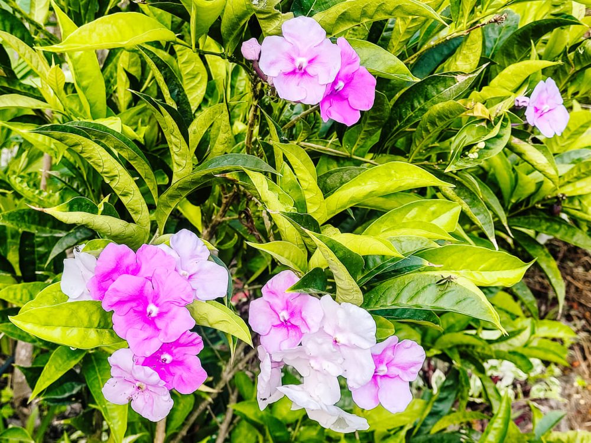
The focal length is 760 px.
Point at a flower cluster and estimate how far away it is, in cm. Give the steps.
Position in the image: (149, 314)
Endpoints: (144, 245), (158, 419)
Span in pixels = sqrt((158 - 144)^2 + (419 - 245)^2) = 175 px
Physical span ≈ 10.0 cm
Distance from the camera = focal length * physical span / span in pixels = 760 * 10.0 / 175 = 43.4 cm
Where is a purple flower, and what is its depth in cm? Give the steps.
Position in the image: (149, 309)
Endpoints: (113, 318), (192, 300)
Span in pixels = sqrt((192 - 113)^2 + (318 - 300)^2) = 81 px
Physical span ≈ 4.5 cm
Distance from the camera = focal length * physical span / span in pixels = 760 * 4.5 / 81 = 42.2 cm
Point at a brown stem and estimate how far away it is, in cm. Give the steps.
Position in the image: (455, 35)
Endpoints: (404, 61), (506, 13)
Span in pixels = sqrt((506 - 404)^2 + (61 - 13)^2) = 113 px
Physical span ≈ 7.9 cm
Distance from the camera = focal length * physical span / span in pixels = 760 * 7.9 / 113 = 53.1 cm
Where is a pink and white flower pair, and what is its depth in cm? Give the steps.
Position in the image: (315, 69)
Endpoints: (250, 39), (373, 104)
Span in pixels = sqrt((373 - 250)^2 + (104 - 39)^2) = 139 px
Physical span ≈ 8.2 cm
Distance from the camera = focal length * physical span / span in pixels = 760 * 8.2 / 139 = 44.8 cm
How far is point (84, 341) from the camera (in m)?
0.434
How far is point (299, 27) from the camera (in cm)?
43.6
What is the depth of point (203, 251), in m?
0.457
